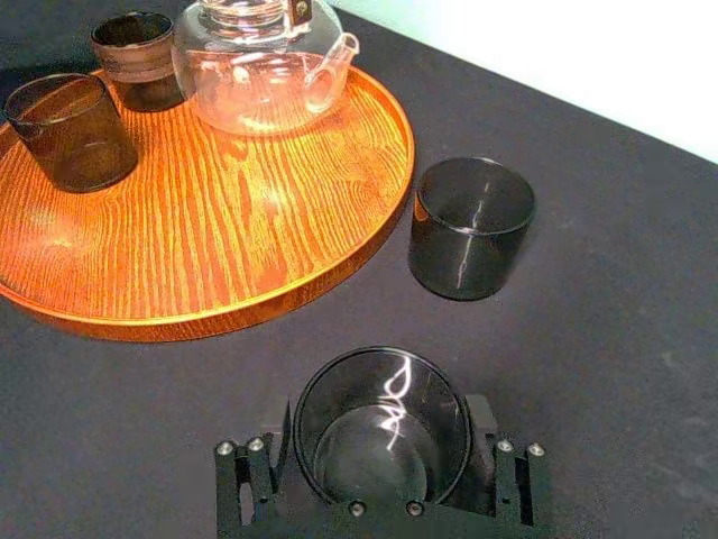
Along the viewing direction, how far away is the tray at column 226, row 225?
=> 30.5 centimetres.
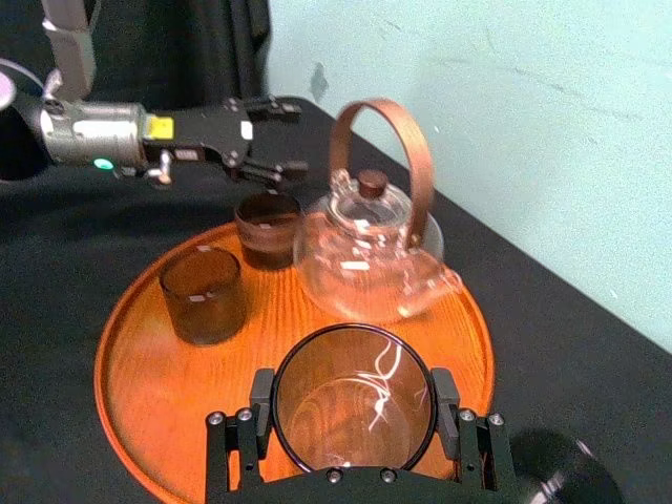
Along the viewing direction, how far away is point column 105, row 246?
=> 46.8 centimetres.
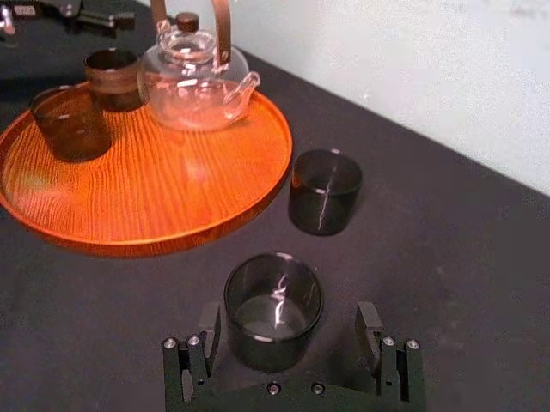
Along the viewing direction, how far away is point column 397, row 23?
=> 42.7 centimetres.
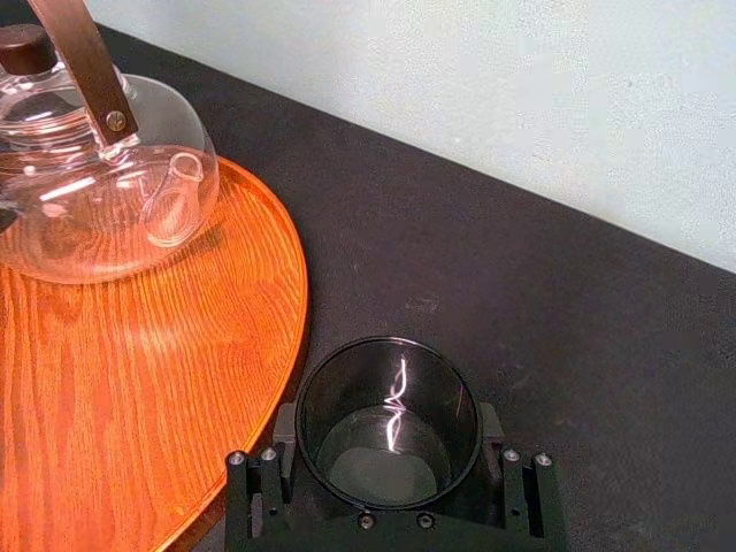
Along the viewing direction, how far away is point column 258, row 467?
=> 15.0 centimetres.
